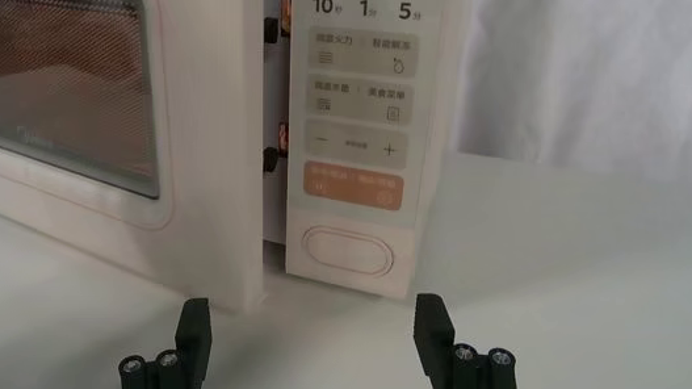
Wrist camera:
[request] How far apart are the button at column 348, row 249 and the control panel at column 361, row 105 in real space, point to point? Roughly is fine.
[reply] about 10 centimeters
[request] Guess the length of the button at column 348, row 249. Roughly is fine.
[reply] about 6 centimeters
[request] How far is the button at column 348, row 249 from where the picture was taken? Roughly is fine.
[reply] about 32 centimeters
